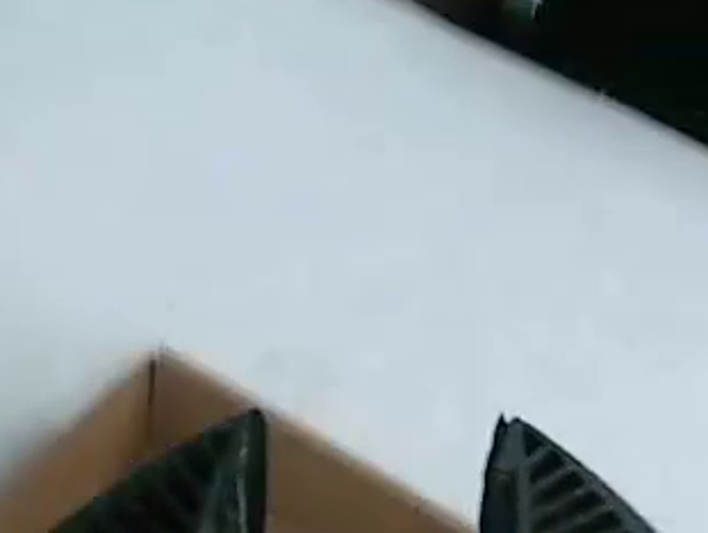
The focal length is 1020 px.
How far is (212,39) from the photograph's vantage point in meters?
0.457

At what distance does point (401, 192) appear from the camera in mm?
413

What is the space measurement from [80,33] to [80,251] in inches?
4.98

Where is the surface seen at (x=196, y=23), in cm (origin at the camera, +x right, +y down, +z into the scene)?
(-7.1, -10.9, 46.3)

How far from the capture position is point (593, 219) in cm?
42.1

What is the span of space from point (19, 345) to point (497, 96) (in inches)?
9.34

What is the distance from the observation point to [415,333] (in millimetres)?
368

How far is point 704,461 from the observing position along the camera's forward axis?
356 millimetres

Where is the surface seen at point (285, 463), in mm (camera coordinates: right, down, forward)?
(-20, 59, 303)

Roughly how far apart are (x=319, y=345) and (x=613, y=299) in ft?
0.389

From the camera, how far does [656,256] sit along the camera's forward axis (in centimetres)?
41.4

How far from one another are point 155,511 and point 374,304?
26.8 centimetres

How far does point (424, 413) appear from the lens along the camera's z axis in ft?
1.139

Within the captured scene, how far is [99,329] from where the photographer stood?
0.348 meters

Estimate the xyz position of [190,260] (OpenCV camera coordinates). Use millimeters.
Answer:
(-60, -2, 373)

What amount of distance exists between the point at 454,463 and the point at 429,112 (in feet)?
0.563

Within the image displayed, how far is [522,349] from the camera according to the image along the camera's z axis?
372 millimetres

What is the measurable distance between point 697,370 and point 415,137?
14.7cm
